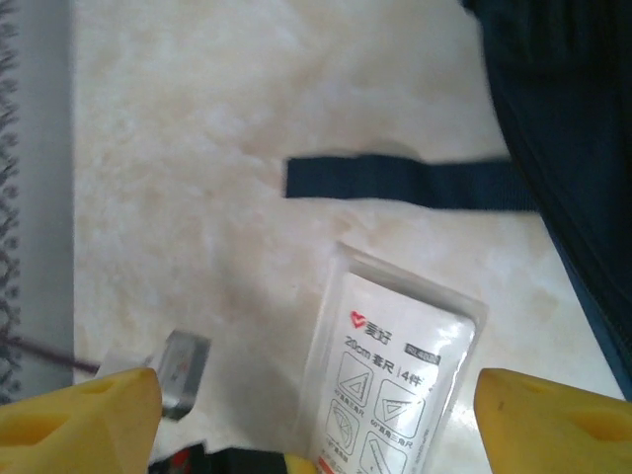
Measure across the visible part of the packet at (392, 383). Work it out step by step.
True size ≈ 8.6 cm
Opposite edges: (310, 349), (447, 406)
Size in pixels = sqrt((447 - 310)^2 + (406 - 349)^2) = 148 px
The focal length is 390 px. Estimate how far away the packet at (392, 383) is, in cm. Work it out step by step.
Depth = focal length * true size / size in pixels = 390 * 8.6 / 148 = 22.7 cm
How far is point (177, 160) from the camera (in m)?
0.319
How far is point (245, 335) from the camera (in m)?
0.281
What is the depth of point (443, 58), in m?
0.185
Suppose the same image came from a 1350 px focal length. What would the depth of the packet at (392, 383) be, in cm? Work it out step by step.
Depth = focal length * true size / size in pixels = 1350 * 8.6 / 148 = 78.4 cm
